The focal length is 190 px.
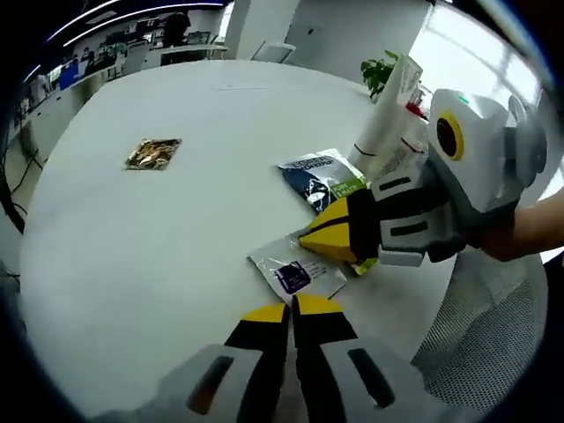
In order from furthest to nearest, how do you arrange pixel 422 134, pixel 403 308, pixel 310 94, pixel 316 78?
pixel 316 78, pixel 310 94, pixel 422 134, pixel 403 308

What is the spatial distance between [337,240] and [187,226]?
125 mm

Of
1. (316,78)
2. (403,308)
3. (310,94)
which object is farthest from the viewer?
(316,78)

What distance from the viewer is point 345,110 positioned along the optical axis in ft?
1.541

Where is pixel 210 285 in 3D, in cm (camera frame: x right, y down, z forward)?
(-5.7, 5.5, 12.3)

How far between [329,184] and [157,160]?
0.214m

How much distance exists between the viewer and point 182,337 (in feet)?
0.304

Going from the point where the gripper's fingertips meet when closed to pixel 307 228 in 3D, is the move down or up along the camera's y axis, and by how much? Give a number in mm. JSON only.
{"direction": "up", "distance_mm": 35}

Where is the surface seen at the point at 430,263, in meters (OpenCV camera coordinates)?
(0.194, 0.070, 0.187)

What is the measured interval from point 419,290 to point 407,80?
25.1 centimetres

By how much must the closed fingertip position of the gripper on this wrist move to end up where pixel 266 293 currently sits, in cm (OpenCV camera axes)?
(-1.2, 1.2, 0.6)

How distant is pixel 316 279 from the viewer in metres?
0.143

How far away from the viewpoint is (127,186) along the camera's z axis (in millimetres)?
151

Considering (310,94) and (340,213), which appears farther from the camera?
(310,94)

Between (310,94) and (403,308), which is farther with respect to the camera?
(310,94)

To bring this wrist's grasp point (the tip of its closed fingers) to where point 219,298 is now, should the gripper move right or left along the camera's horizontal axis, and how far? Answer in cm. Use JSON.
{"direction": "left", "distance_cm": 4.6}

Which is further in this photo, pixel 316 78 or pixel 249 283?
pixel 316 78

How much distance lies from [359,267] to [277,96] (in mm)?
420

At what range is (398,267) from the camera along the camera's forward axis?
0.172 meters

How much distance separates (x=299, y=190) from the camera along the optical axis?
200 mm

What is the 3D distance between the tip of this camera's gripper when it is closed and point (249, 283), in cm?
2.7

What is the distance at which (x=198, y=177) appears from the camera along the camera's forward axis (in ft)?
0.602

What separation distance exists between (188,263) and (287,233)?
0.296 ft

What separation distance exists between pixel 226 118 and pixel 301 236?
0.786 feet

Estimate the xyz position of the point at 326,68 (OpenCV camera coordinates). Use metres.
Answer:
(0.643, -2.278, 2.283)

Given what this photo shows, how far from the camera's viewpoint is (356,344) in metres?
0.054

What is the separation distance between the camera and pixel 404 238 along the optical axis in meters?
0.100
